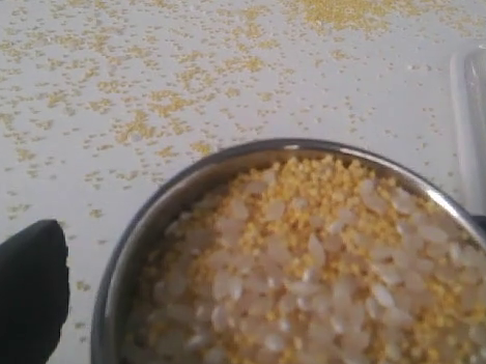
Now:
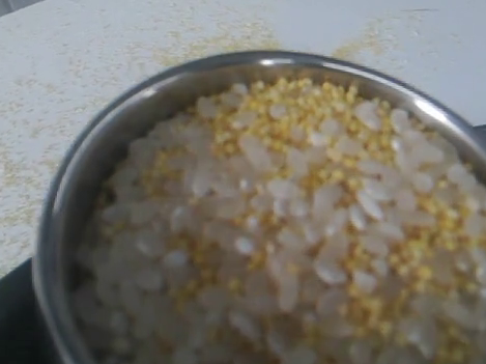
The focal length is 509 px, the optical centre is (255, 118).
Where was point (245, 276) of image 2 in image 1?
moved
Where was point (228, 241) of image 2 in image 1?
moved
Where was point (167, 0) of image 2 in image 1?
out of view
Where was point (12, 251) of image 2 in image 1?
[71, 77]
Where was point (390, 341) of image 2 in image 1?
on the gripper
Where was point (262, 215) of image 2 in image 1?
moved
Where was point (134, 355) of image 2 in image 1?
on the gripper
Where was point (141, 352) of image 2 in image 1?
on the gripper
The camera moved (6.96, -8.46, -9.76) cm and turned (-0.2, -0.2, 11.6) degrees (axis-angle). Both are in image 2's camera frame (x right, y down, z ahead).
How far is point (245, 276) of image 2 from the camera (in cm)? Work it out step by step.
Same point in image 1: it moved, so can't triangulate
Depth by eye ≈ 8.0 cm
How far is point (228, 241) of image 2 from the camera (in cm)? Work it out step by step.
Same point in image 1: it moved, so can't triangulate
Depth by eye ≈ 8.4 cm
